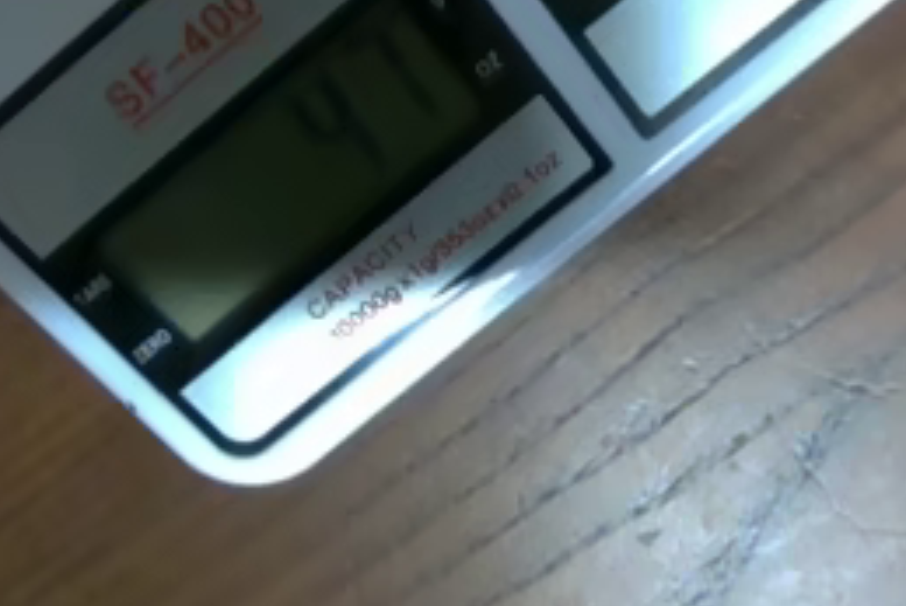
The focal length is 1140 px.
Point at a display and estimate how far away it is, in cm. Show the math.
Pixel: (316, 155)
Opposite edges: (140, 294), (443, 56)
Apparent size = √((443 − 140)² + (294 − 56)²) = 385 px
Real size ≈ 5.1 cm
Depth = focal length × real size / apparent size = 1140 × 5.1 / 385 = 15.1 cm
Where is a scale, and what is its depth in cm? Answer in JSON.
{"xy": [278, 22], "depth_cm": 14.3}
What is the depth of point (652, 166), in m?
0.16
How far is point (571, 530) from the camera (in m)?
0.19
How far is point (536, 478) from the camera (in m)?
0.18
